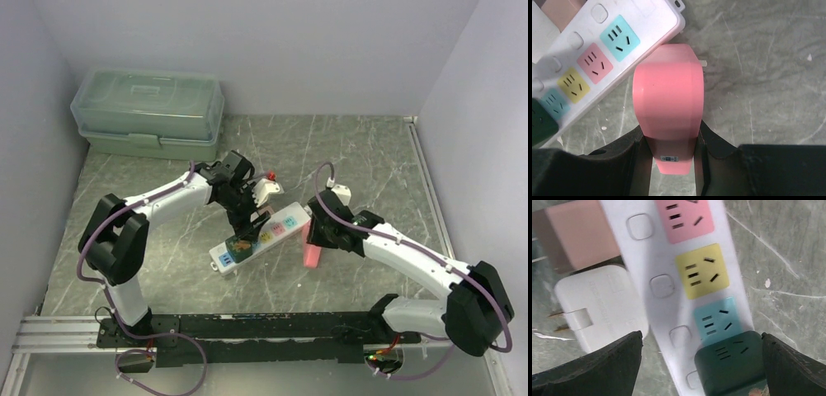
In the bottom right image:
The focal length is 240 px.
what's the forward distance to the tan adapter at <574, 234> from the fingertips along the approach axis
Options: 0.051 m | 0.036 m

0.051 m

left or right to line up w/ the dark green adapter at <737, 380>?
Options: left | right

right

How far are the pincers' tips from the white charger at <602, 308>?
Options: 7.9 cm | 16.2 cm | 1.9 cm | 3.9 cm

7.9 cm

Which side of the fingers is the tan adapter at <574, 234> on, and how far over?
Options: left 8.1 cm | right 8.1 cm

left 8.1 cm

